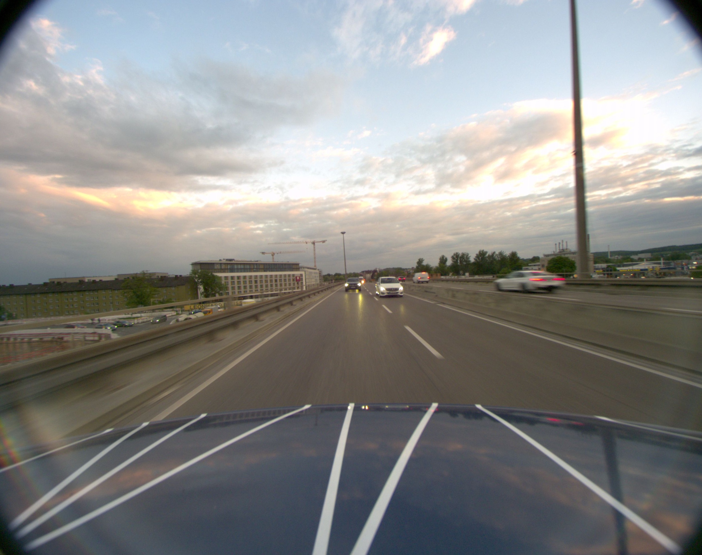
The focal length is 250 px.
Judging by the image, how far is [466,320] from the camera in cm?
864

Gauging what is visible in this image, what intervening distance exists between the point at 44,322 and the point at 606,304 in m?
109

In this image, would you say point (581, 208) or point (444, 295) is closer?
point (444, 295)

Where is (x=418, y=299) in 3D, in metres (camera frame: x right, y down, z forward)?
(4.48, 1.30, 16.68)

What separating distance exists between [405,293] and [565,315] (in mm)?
15608

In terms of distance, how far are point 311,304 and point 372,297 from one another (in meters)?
5.39

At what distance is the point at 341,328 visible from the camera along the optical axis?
8.24m

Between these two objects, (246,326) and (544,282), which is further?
(544,282)

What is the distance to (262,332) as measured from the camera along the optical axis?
24.0 ft

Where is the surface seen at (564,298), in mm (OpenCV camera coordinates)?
(10865, 939, 12633)

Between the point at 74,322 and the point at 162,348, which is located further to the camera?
the point at 74,322

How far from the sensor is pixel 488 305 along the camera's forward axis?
33.5 feet

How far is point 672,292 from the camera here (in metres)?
11.6

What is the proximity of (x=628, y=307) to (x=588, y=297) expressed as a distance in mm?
3949

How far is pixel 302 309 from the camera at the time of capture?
12983 mm

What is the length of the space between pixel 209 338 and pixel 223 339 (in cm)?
81

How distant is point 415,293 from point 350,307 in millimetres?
9371

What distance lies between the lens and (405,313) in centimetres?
1084

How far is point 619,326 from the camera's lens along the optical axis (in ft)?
17.0

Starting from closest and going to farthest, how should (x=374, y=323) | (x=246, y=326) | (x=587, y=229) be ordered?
(x=246, y=326) → (x=374, y=323) → (x=587, y=229)

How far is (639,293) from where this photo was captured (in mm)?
12432

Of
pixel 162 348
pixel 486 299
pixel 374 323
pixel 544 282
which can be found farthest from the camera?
pixel 544 282

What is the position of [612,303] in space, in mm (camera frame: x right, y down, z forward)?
(10952, 975, 10384)
